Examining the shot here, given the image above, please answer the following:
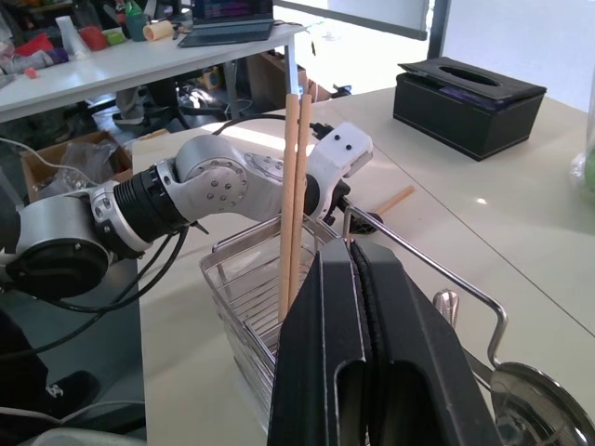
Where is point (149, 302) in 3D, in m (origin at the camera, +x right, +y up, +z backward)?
(-0.153, -0.085, -0.383)

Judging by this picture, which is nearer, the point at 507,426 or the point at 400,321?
the point at 400,321

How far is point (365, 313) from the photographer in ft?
0.225

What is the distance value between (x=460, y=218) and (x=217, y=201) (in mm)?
318

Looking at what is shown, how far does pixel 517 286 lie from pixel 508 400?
0.846ft

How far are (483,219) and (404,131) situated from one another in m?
0.260

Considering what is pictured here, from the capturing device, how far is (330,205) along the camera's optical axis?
38.7 centimetres

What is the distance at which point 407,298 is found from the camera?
0.228 feet

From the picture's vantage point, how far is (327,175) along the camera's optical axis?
1.187 feet

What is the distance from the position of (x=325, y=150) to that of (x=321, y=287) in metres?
0.310

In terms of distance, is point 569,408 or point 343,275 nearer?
point 343,275

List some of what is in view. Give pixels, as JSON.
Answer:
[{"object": "thin wire handle", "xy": [445, 272]}]

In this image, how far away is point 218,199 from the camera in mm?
306

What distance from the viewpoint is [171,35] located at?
1437 millimetres

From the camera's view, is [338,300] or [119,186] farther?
[119,186]

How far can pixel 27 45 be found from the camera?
122.4 cm

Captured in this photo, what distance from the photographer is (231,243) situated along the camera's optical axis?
0.776 feet

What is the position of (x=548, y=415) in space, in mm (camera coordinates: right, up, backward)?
(96, -73, -136)
